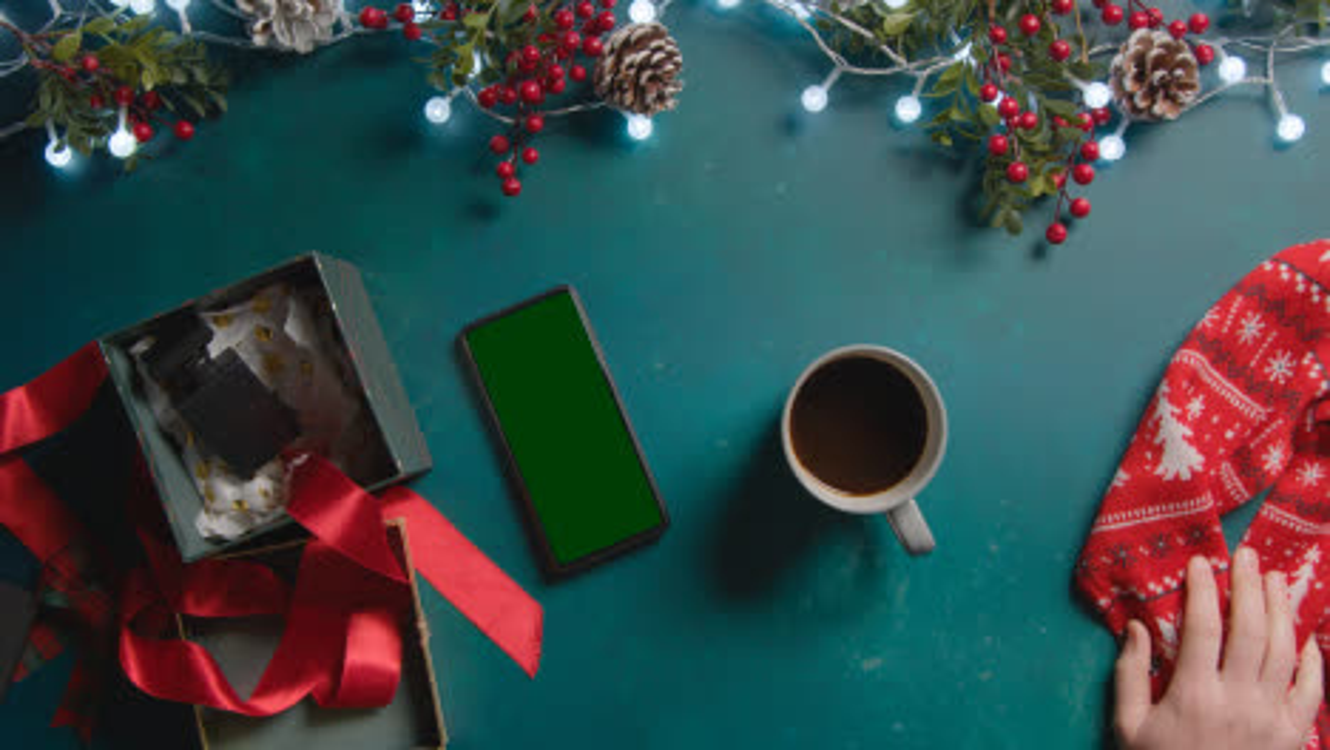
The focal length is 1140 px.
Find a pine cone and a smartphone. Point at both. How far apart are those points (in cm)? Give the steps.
Pine cone: at (640, 69), depth: about 63.3 cm
Smartphone: at (564, 433), depth: about 66.4 cm
Offset in the image plane: about 20.8 cm
Depth offset = 66.4 - 63.3 = 3.1 cm
Distance = sqrt(offset in the image plane^2 + depth offset^2) = sqrt(20.8^2 + 3.1^2) = 21.0 cm
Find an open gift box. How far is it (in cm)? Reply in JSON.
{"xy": [348, 359], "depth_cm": 58.2}
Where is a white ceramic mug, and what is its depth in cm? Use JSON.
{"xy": [905, 487], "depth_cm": 60.3}
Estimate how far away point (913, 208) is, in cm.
68.2
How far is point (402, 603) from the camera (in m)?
0.620
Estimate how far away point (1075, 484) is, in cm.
68.4
